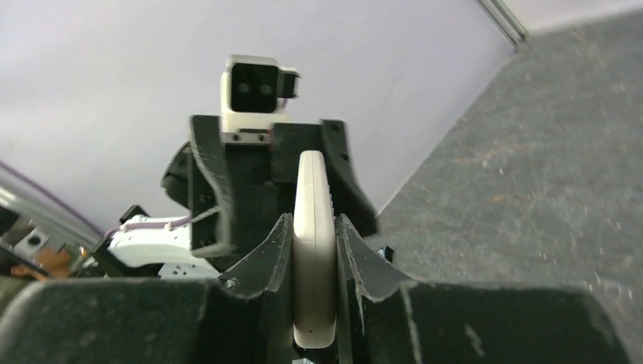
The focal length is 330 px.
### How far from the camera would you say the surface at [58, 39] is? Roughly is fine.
approximately 66 cm

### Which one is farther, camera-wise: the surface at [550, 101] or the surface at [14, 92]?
the surface at [14, 92]

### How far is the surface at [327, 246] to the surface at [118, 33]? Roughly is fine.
approximately 77 cm

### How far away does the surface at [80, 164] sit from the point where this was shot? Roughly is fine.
approximately 73 cm

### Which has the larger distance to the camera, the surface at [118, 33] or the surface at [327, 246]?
the surface at [118, 33]

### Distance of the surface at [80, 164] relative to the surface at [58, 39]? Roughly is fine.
approximately 26 cm

